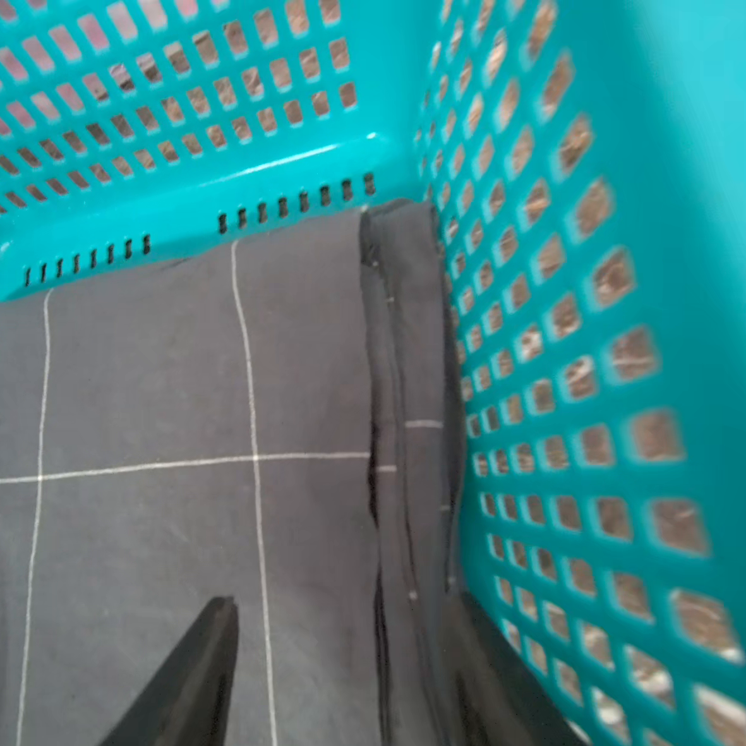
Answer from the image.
> How far ahead of the fingertips, along the approach axis, is the folded pillowcase at (161, 427)?
2.9 inches
> Could you tell me how far to the left or right the folded pillowcase at (161, 427) is from the fingers?
2.6 inches left
